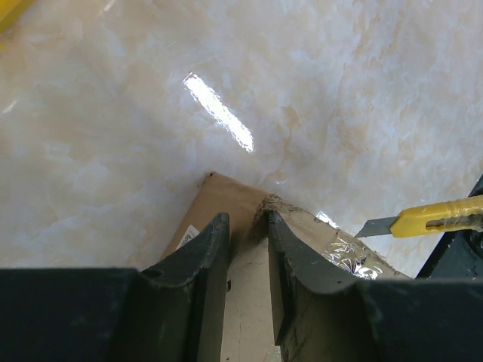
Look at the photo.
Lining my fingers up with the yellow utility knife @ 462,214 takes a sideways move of 114 millimeters right.
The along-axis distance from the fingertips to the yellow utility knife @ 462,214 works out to 5 millimeters.
